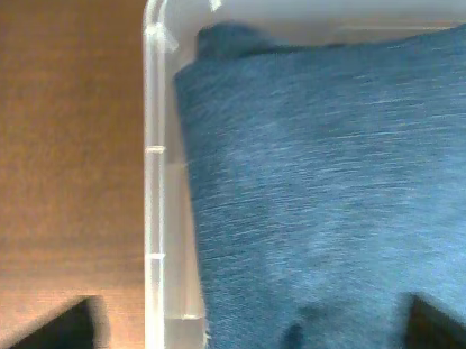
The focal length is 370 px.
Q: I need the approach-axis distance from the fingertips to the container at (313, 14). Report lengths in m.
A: 0.16
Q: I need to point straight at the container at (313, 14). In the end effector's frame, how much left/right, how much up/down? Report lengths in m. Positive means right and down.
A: [0.03, -0.07]
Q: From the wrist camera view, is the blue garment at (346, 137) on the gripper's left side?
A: Nope.
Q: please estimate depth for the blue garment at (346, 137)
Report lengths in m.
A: 0.19
